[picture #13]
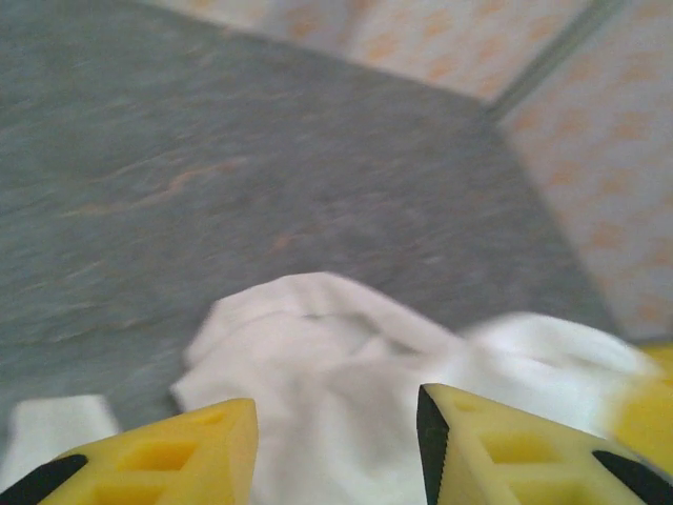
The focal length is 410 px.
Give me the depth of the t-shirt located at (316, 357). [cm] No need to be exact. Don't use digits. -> Thirty-five centimetres.
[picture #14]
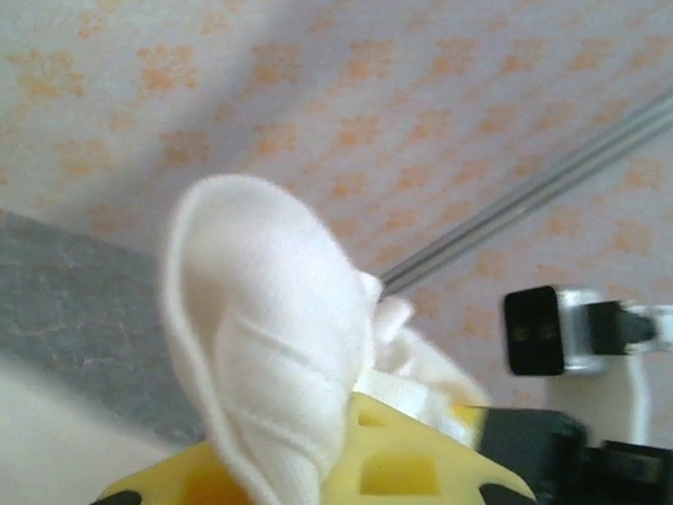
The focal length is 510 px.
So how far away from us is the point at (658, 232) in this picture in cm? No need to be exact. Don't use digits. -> Seventy-one centimetres.
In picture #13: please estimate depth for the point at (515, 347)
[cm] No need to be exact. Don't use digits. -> Fifteen centimetres.
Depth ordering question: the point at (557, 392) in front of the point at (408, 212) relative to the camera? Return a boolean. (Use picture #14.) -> True
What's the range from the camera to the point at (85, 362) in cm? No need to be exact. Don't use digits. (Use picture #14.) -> Forty-six centimetres.
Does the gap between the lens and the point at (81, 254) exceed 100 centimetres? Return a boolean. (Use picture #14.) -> False
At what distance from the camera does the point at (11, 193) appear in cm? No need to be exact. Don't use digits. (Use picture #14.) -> Forty-six centimetres.
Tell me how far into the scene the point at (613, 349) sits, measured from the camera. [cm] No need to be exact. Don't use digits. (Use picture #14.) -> Twenty-three centimetres.
